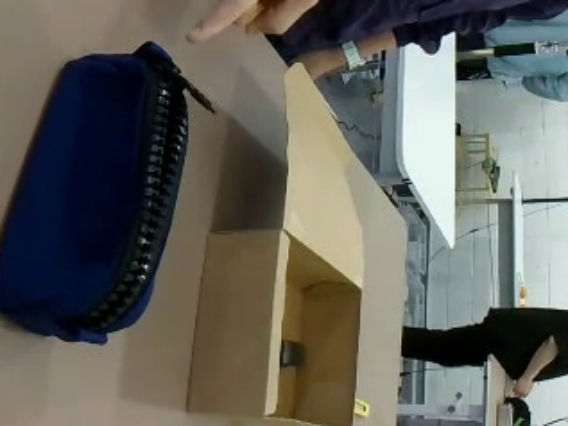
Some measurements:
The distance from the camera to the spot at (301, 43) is 3.0 feet.
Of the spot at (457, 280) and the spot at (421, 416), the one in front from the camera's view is the spot at (421, 416).
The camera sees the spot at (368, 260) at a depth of 3.6 feet.
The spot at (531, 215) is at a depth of 14.5 feet.
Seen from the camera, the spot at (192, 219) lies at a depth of 2.1 feet.
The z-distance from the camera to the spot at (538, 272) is 13.9 feet.
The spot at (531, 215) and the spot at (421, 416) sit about 7.6 feet from each other.
